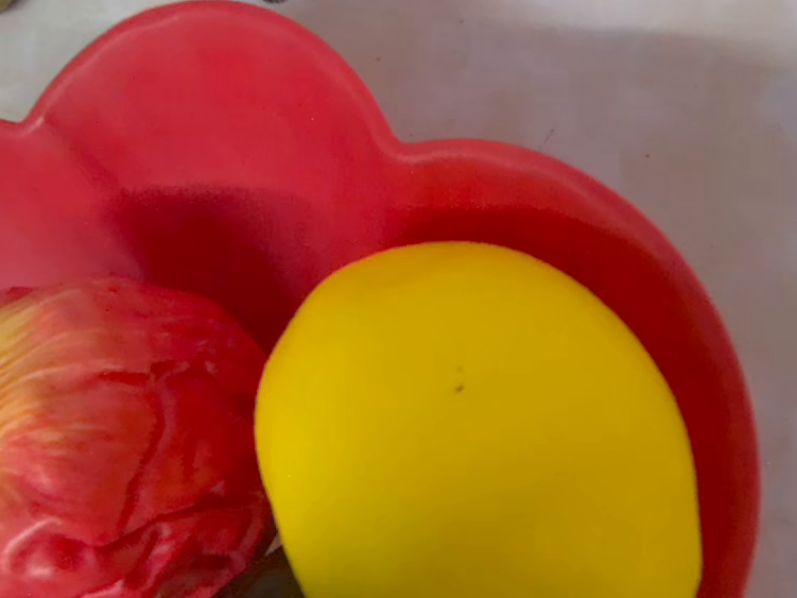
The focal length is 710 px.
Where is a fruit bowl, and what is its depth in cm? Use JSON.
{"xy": [206, 165], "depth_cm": 15.7}
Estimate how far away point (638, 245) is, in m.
0.110
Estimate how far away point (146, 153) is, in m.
0.156
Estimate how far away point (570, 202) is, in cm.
11.4
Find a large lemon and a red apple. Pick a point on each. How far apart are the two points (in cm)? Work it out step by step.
Large lemon: pixel (474, 444), depth ≈ 8.9 cm
Red apple: pixel (71, 440), depth ≈ 12.3 cm
Offset in the image plane ≈ 6.9 cm
Depth offset = 12.3 − 8.9 = 3.4 cm
Total distance = √(offset in the image plane² + depth offset²) = √(6.9² + 3.4²) = 7.7 cm
